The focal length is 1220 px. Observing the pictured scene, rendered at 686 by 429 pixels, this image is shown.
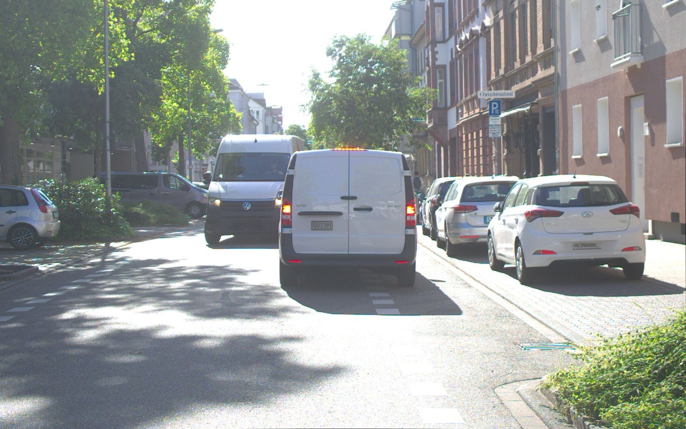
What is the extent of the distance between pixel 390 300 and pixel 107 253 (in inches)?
464

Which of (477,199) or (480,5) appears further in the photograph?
(480,5)

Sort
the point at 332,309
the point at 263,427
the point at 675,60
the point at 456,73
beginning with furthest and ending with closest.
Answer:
the point at 456,73 → the point at 675,60 → the point at 332,309 → the point at 263,427

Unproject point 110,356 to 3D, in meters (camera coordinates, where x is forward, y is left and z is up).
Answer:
(10.70, 2.02, -1.27)

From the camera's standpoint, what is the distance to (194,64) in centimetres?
5561

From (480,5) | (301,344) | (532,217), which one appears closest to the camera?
(301,344)

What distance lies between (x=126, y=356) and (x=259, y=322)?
8.64ft

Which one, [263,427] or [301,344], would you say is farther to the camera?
[301,344]

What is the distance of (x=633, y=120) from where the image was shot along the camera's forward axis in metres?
27.8

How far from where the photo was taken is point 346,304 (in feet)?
48.6

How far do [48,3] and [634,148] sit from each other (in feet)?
44.2

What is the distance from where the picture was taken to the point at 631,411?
23.3 ft

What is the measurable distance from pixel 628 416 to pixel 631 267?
10.2 meters

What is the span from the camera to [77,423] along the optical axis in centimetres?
775

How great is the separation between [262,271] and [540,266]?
5.07 meters

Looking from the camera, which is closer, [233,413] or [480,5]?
[233,413]

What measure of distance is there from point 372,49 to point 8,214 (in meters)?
28.9

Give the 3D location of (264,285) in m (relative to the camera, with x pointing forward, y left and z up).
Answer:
(17.08, 1.07, -1.05)

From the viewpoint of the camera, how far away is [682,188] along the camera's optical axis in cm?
2409

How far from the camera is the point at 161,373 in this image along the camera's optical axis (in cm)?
964

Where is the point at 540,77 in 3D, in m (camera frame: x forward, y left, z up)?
(40.78, -6.64, 4.40)

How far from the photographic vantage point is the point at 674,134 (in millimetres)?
24587

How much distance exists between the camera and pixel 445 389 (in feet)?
29.8
